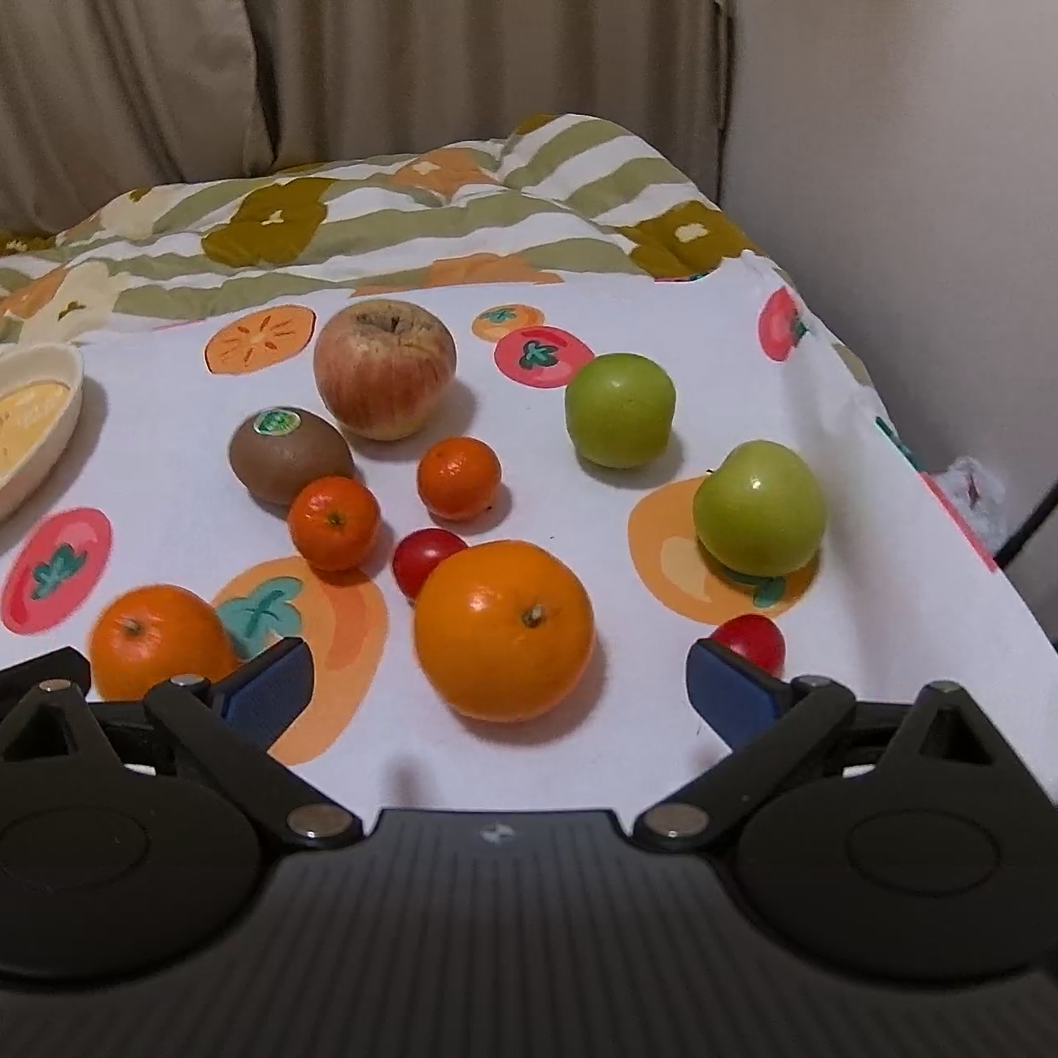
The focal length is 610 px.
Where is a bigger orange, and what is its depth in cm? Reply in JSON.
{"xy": [504, 631], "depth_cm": 18.0}
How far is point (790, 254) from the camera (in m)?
1.026
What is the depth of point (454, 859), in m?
0.050
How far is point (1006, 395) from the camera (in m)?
0.534
